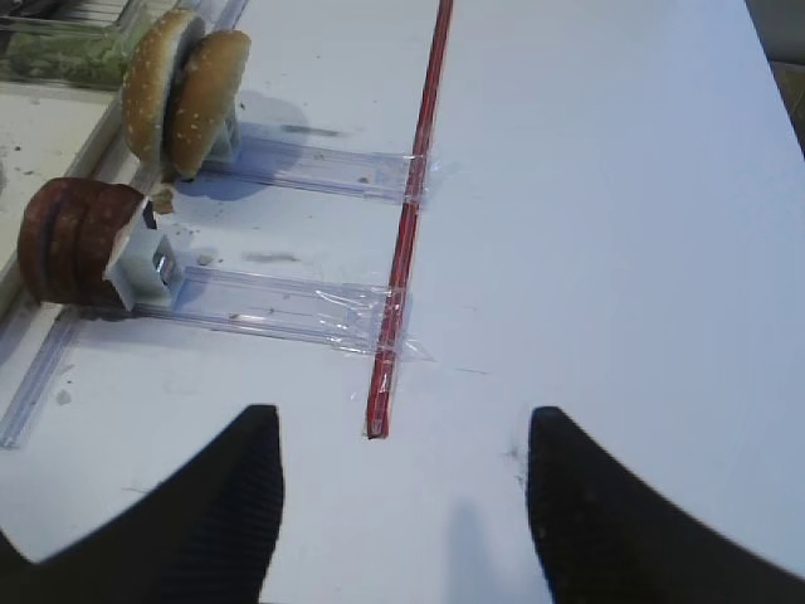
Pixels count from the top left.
> pos of the sesame bun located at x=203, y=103 relative to cam, x right, y down, z forward, in centimetres
[-10.5, -9.3, 32.0]
> Estimate where the red strip is relative to the camera in 3D, returning x, y, z in centimetres with axes x right, y down, z forward.
[-1.3, 6.1, 30.6]
